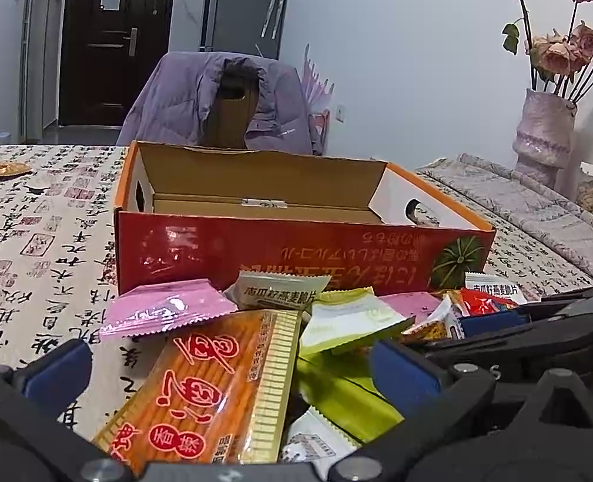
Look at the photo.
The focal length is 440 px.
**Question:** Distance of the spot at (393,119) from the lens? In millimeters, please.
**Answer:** 1654 millimeters.

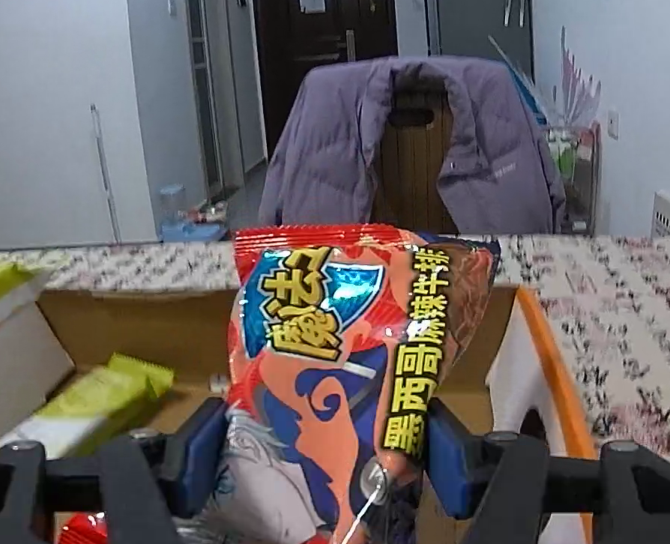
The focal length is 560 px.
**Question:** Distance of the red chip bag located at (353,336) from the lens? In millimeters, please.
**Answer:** 152 millimeters.

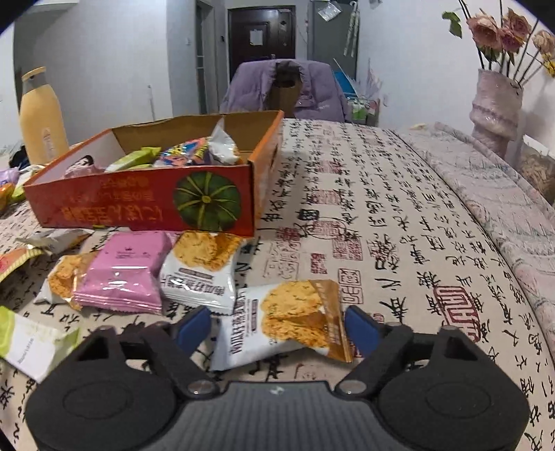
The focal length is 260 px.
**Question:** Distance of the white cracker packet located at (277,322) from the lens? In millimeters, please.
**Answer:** 139 millimeters.

